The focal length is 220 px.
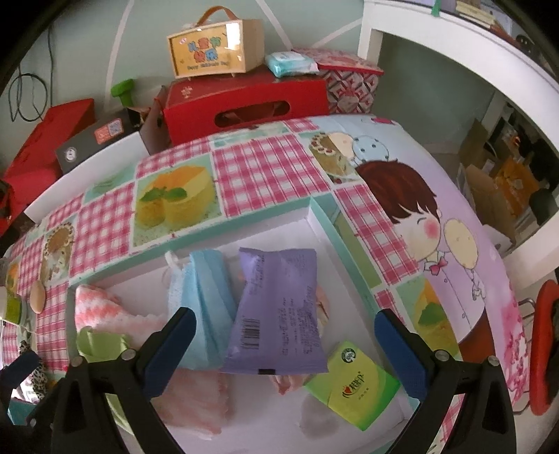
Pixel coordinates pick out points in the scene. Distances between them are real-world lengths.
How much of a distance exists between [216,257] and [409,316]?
0.175 meters

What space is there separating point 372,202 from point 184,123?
33.7 centimetres

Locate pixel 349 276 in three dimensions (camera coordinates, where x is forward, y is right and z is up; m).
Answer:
(0.167, 0.054, -0.024)

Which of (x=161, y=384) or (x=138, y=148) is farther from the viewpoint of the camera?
(x=138, y=148)

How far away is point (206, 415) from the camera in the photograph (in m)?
0.109

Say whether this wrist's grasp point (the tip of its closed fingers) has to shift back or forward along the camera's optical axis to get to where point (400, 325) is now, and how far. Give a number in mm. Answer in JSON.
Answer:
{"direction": "back", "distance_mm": 44}

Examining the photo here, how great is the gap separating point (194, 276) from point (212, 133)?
0.309 metres

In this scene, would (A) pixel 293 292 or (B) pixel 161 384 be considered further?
(A) pixel 293 292

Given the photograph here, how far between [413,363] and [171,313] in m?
0.156

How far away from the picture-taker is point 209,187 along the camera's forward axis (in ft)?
0.763

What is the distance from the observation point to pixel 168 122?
29.7cm

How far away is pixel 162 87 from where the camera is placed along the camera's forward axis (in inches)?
15.46

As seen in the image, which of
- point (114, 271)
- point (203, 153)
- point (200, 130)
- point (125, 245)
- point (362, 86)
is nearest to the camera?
point (114, 271)

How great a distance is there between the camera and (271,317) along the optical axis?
0.410 ft

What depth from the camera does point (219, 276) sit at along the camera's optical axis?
154 millimetres

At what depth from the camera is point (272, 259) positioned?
152 mm

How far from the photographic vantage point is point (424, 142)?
88.0 cm

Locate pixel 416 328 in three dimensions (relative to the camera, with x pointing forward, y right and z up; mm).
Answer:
(155, 119, -74)

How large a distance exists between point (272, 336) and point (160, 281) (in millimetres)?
126

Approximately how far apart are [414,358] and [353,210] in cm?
17.7

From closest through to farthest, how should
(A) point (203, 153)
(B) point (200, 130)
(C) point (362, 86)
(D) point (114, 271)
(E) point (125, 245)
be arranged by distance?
(D) point (114, 271) < (E) point (125, 245) < (A) point (203, 153) < (B) point (200, 130) < (C) point (362, 86)

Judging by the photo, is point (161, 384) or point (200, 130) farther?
point (200, 130)

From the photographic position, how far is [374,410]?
4.24 inches

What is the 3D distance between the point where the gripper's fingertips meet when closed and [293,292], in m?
0.012

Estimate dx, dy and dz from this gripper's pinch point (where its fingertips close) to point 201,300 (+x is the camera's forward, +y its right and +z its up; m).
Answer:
(0.006, -0.057, 0.000)

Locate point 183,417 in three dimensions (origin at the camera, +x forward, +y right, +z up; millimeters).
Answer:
(104, -71, -123)

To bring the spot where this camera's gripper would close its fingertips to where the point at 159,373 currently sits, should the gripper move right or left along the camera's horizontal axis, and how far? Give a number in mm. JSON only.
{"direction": "left", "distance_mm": 50}
